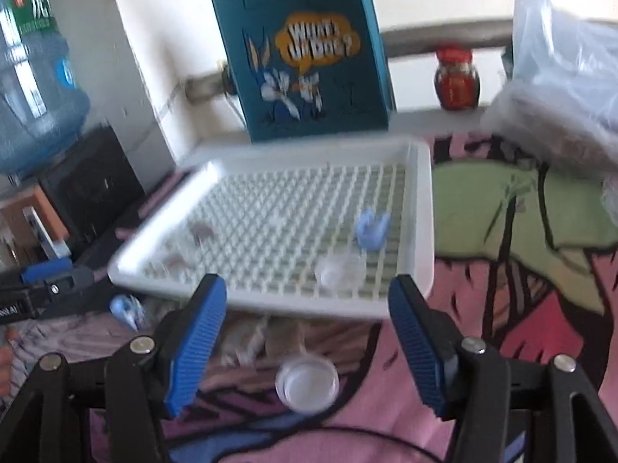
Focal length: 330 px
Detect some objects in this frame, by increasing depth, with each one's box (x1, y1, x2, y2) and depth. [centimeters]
- blue plastic clip: [355, 208, 391, 252], 27.2 cm
- blue plastic clip: [109, 294, 148, 331], 27.5 cm
- white plastic tray: [109, 137, 434, 319], 36.4 cm
- glass jar: [435, 47, 480, 111], 48.7 cm

